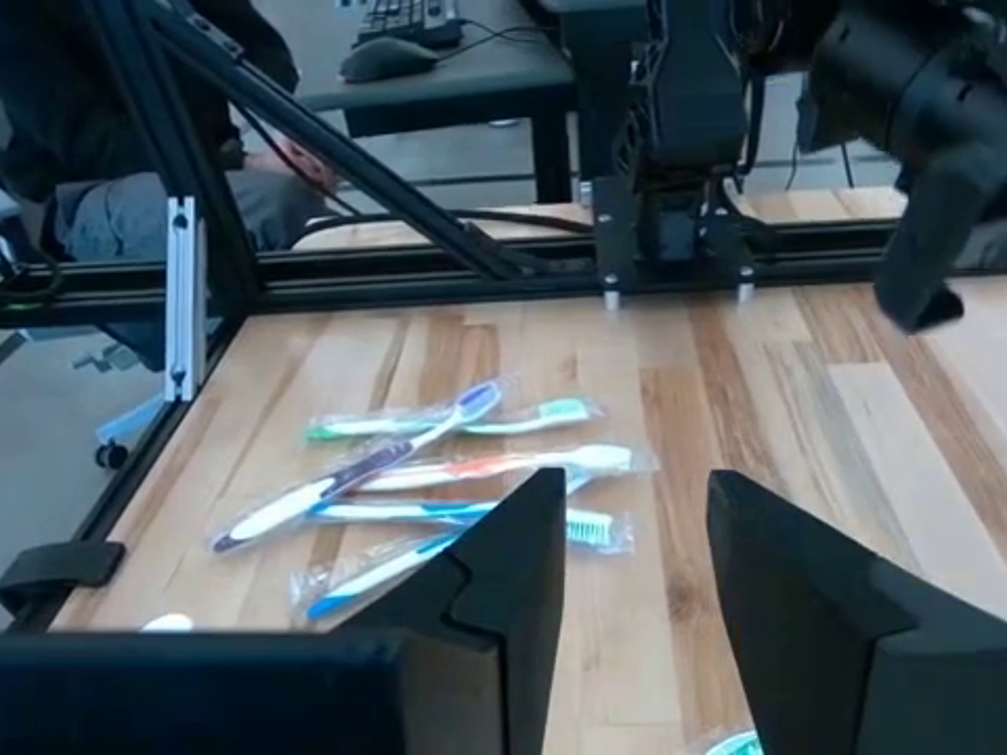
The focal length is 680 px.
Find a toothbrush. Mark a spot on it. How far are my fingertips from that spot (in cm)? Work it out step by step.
Where the fingertips would meet: at (638, 495), depth ≈ 10.9 cm
Toothbrush: at (477, 401), depth ≈ 43.0 cm
Ahead = object depth − fingertip depth = 43.0 − 10.9 = 32.1 cm
Right of the fingertips ≈ -7.1 cm
Down from the fingertips ≈ -0.5 cm
Straight-line distance = √(ahead² + right² + down²) = √(32.1² + (-7.1)² + (-0.5)²) = 32.9 cm
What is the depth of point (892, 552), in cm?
35.7
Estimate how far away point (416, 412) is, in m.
0.449
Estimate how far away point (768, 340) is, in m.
0.505
